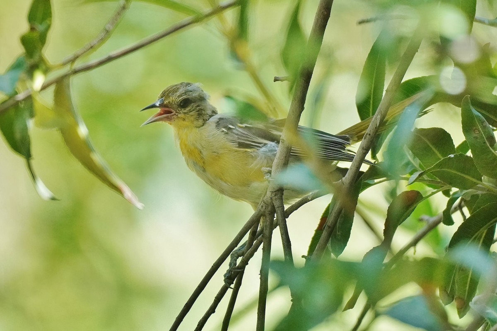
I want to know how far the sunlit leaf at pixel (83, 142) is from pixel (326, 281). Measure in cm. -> 18.2 cm.
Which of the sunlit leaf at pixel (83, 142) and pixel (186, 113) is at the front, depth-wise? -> The sunlit leaf at pixel (83, 142).
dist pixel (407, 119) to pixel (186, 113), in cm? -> 30.8 cm.
